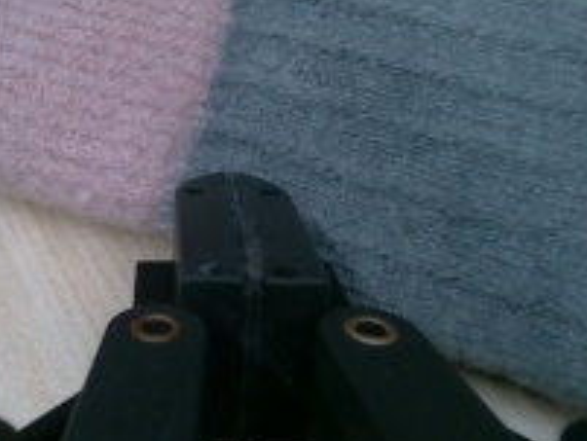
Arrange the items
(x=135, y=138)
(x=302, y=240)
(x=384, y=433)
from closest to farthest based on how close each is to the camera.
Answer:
(x=384, y=433) < (x=302, y=240) < (x=135, y=138)

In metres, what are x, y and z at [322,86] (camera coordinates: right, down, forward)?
(0.005, -0.023, 0.108)

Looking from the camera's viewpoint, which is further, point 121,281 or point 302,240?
point 121,281

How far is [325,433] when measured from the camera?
7.2 cm

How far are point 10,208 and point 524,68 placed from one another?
9.4cm

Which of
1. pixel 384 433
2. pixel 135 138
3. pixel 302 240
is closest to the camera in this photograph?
pixel 384 433

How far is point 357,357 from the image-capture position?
0.066 meters

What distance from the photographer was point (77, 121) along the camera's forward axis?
0.102 metres

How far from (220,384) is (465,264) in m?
0.043

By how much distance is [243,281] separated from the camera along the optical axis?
0.072 m

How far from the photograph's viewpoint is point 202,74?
0.109 m

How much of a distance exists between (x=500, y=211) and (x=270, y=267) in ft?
0.140

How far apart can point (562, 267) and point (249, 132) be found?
0.161ft

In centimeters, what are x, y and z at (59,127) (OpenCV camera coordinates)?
(-3.9, -1.6, 10.1)

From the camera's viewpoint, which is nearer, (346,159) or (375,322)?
(375,322)

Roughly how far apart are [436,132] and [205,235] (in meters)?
0.044

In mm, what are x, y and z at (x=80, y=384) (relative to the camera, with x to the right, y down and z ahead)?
(-36, 27, 103)

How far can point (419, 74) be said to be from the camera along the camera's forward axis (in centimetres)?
10.8

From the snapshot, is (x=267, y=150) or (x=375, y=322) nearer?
(x=375, y=322)

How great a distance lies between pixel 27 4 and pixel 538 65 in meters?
0.092

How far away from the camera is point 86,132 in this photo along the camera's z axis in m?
0.101

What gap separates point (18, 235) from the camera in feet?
0.375

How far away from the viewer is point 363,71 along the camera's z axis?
0.109 meters
